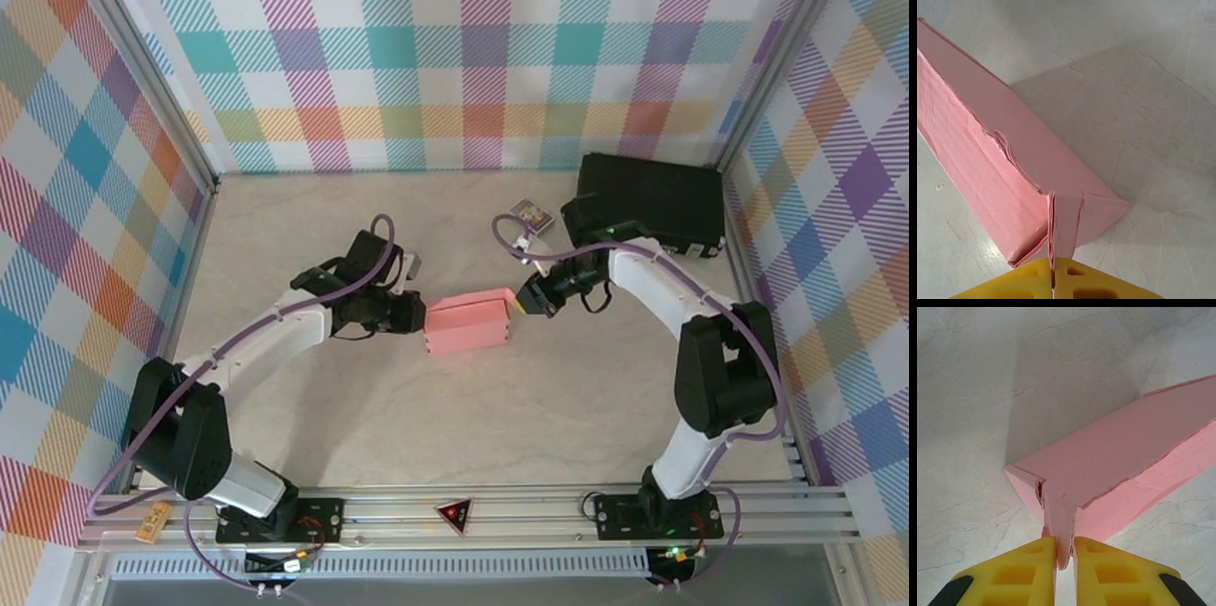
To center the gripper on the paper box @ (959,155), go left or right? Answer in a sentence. For the paper box @ (959,155), it's left.
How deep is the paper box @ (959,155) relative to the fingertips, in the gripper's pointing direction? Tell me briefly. Close to 0.05 m.
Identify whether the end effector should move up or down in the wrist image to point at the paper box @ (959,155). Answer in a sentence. Go up to aim at the paper box @ (959,155).
